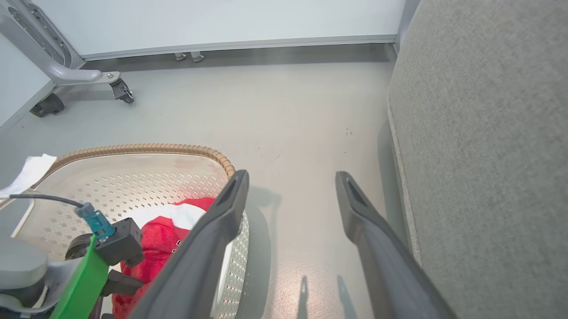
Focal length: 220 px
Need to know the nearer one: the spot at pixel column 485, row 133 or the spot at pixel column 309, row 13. spot at pixel column 485, row 133
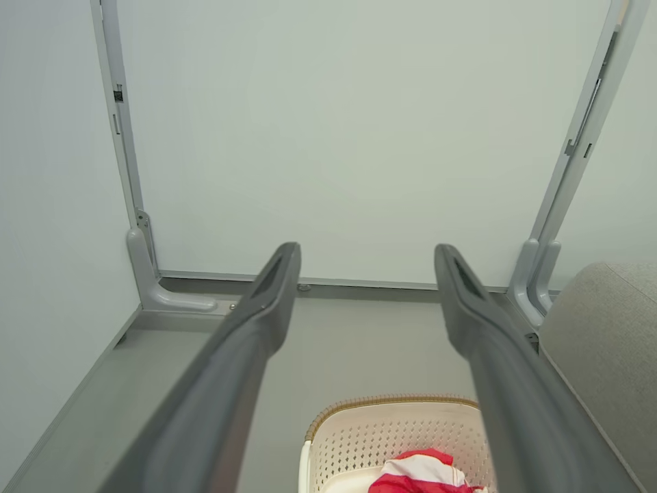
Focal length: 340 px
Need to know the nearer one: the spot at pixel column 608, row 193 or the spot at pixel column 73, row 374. spot at pixel column 73, row 374
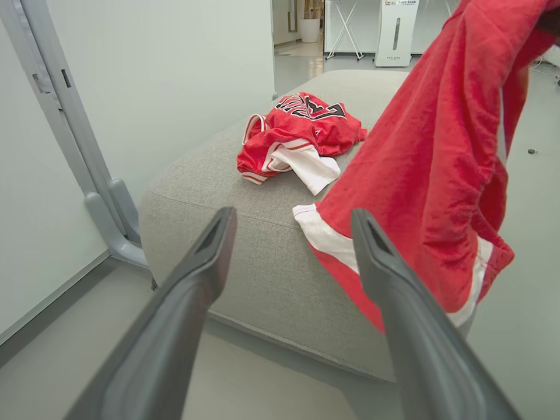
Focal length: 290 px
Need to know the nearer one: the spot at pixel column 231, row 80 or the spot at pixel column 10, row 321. spot at pixel column 10, row 321
